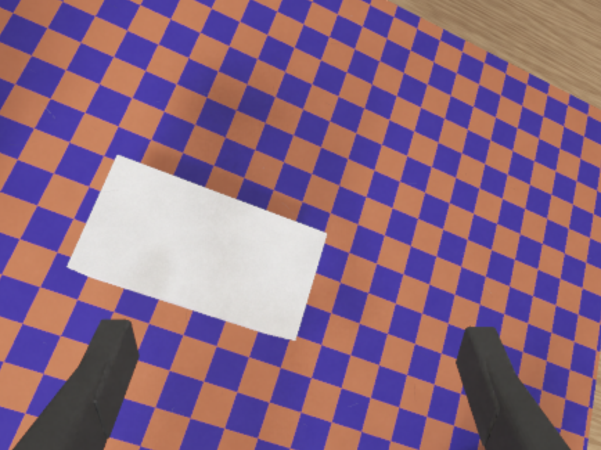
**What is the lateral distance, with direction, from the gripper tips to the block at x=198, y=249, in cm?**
4.8 cm left.

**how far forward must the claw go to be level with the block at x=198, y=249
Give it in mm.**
80 mm.

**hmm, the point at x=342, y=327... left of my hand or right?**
Right.

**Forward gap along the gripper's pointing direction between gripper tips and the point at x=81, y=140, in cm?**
16.7 cm.

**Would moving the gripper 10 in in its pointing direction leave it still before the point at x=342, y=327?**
No.

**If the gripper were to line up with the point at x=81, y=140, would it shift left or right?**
Left.

